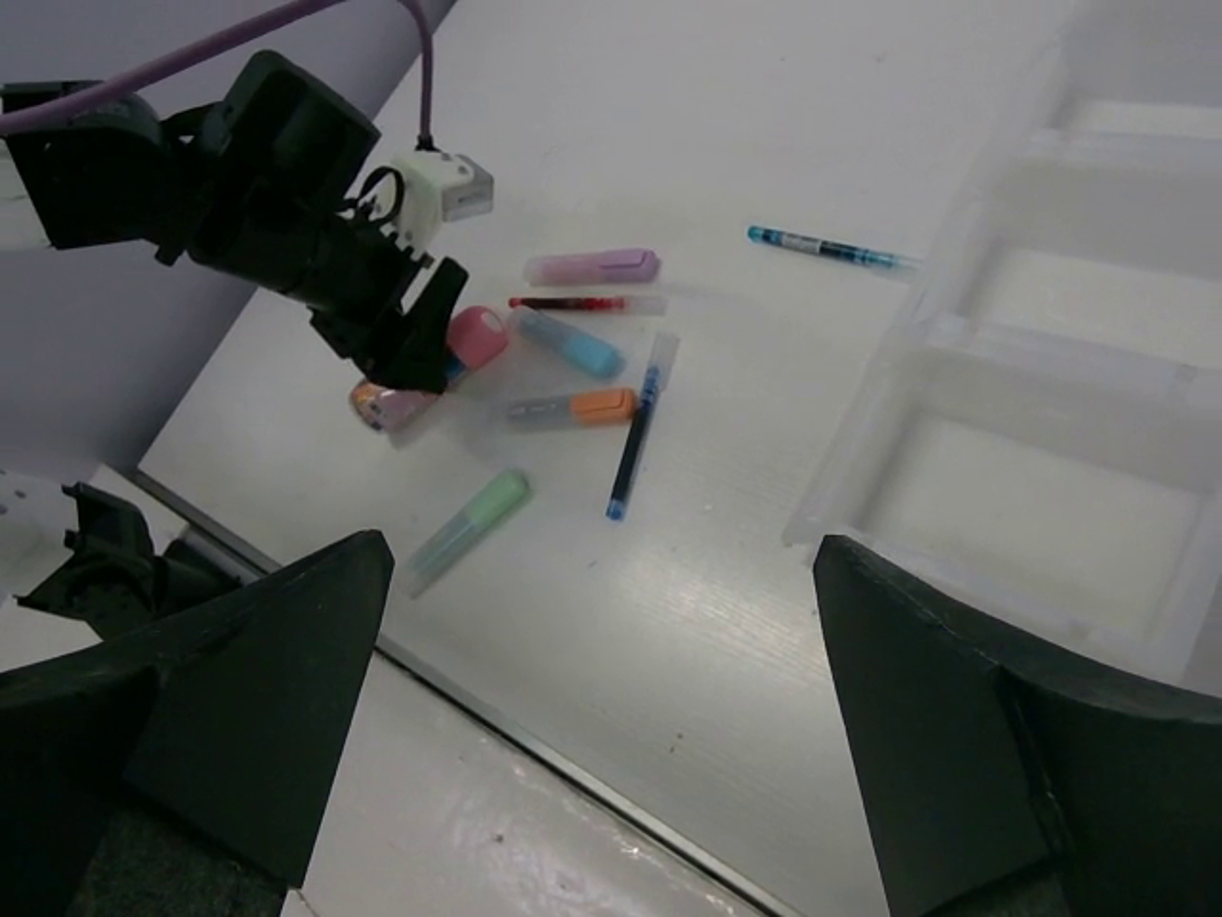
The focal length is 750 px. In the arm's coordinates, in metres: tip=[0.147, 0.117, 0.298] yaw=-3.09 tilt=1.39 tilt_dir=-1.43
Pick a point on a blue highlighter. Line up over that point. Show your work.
Blue highlighter: pixel (587, 352)
Spot straight below the gripper: (862, 736)
Error right in the image ~ -0.154 m
Error up in the image ~ 0.271 m
Image right, in the arm's axes = (cos(yaw), sin(yaw)) = (cos(-3.09), sin(-3.09)) = (-0.999, -0.052)
Image up, in the arm's axes = (-sin(yaw), cos(yaw)) = (0.052, -0.999)
Move = error right * image right + error up * image up = -0.154 * (-0.999, -0.052) + 0.271 * (0.052, -0.999) = (0.168, -0.263) m
New position = tip + move = (0.147, 0.117) + (0.168, -0.263) = (0.315, -0.146) m
Distance to move = sqrt(0.168**2 + (-0.263)**2) = 0.312 m
Lined up to begin with (within 0.02 m)? 0.312 >= 0.02, so no
